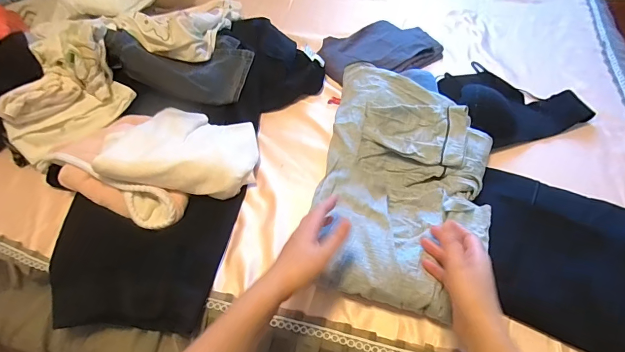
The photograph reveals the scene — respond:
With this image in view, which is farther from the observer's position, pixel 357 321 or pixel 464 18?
pixel 464 18

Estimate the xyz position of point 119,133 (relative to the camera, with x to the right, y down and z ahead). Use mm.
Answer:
(-345, -75, 674)

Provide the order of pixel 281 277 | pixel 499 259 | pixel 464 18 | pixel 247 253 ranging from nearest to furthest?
1. pixel 281 277
2. pixel 499 259
3. pixel 247 253
4. pixel 464 18

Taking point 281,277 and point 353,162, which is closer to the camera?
point 281,277

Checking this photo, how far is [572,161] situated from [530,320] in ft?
1.098

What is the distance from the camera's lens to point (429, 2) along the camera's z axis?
106.9 cm

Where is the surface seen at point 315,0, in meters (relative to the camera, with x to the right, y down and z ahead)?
(0.008, -0.524, 1.129)

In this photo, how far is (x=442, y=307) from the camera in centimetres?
49.4

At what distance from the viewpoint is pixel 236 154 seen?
2.239 ft

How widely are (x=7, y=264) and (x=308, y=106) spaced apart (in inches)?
25.01

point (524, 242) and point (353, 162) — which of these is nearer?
point (524, 242)

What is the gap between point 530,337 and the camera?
501 millimetres

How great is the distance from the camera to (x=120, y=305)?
59.0cm

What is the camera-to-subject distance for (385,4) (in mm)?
1078

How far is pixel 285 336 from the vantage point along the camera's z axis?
54.2 centimetres

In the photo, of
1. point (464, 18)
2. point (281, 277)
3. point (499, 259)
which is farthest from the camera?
point (464, 18)

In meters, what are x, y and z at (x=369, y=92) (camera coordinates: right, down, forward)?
(0.109, -0.157, 0.715)

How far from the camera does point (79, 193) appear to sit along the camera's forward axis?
2.244ft

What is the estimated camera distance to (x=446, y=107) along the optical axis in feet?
2.206

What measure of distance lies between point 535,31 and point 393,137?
1.957ft

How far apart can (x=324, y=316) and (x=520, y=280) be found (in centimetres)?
27.9

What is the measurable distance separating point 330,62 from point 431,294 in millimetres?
566

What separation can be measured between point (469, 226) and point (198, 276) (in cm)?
42.0
